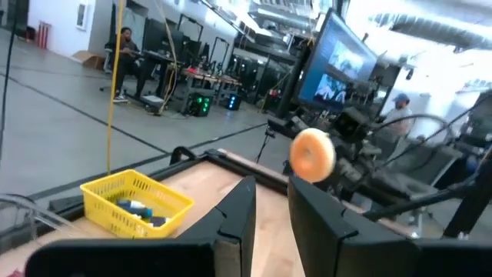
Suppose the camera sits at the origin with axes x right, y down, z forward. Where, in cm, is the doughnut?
(10.3, 2.0, 40.3)

